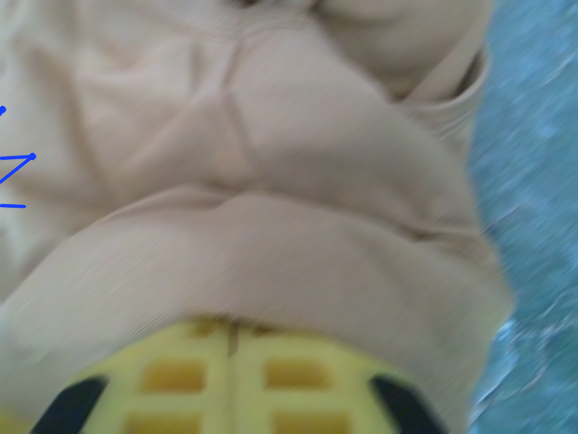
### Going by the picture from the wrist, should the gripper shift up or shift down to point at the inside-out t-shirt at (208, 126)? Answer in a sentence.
Seen from the hand camera, aiming at the inside-out t-shirt at (208, 126) calls for a shift up.

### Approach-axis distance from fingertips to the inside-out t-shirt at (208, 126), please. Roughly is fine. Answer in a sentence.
In the gripper's forward direction, the gap from the tips to the inside-out t-shirt at (208, 126) measures 6 centimeters.

